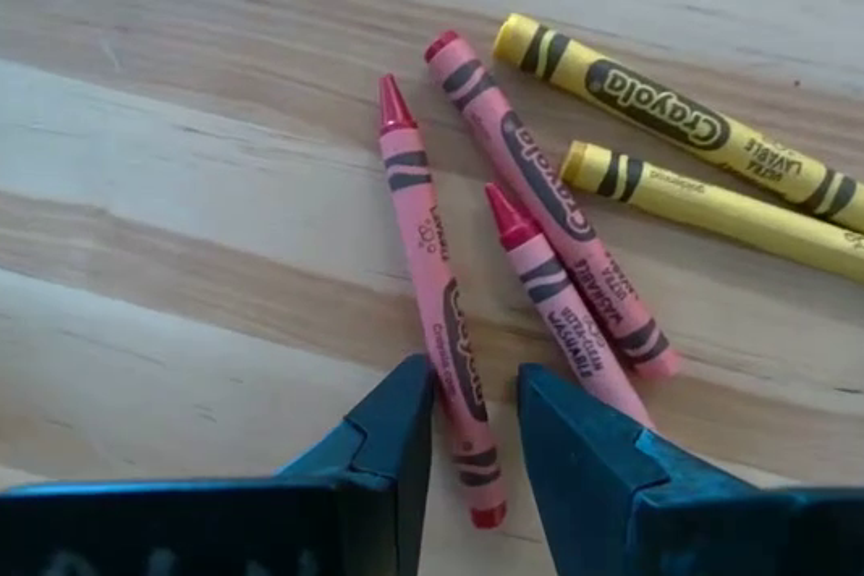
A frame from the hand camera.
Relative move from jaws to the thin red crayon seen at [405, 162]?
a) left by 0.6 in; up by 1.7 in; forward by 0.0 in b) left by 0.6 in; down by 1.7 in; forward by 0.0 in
a
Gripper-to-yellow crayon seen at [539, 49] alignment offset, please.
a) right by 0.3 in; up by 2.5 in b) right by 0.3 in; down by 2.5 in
a
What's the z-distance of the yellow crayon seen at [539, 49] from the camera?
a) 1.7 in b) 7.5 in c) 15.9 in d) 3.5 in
d
